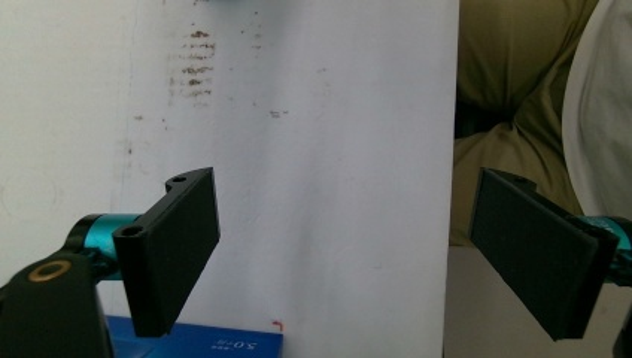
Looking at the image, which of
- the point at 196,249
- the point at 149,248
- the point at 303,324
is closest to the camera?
the point at 149,248

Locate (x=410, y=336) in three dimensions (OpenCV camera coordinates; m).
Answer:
(0.083, 0.138, 0.283)

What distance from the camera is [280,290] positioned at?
286mm

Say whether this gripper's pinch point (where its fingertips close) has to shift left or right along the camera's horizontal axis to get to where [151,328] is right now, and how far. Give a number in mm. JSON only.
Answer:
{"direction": "left", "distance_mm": 47}

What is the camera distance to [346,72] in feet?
0.964

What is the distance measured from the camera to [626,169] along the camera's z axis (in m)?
0.343

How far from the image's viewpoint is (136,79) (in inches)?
11.69

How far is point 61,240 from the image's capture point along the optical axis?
29.2cm

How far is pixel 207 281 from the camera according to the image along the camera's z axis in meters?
0.288

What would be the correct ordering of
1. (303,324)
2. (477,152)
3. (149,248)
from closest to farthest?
(149,248) < (303,324) < (477,152)

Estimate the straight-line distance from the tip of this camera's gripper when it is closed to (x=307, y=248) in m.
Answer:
0.183

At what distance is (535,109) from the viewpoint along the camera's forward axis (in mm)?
414

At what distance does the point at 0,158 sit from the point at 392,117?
0.361 metres

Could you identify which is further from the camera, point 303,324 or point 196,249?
point 303,324

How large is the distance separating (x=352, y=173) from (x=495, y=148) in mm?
248

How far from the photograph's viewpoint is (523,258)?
0.082 m

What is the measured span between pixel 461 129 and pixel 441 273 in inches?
12.31

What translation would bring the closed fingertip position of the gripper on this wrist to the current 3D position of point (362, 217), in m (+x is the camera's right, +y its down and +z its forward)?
(0.032, 0.026, 0.175)

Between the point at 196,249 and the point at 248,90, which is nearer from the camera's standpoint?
the point at 196,249

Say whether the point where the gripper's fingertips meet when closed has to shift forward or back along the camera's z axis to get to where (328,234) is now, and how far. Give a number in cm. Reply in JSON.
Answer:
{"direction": "forward", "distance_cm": 17.4}

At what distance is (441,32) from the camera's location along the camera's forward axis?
0.294 m

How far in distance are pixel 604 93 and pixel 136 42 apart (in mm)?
491

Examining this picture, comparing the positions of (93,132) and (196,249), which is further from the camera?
(93,132)

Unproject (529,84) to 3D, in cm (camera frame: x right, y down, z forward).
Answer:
(28.3, -12.6, 42.5)

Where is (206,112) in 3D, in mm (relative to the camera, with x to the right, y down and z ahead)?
(-100, -61, 294)

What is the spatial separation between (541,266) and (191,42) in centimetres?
31.5

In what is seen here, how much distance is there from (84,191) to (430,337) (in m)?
0.337
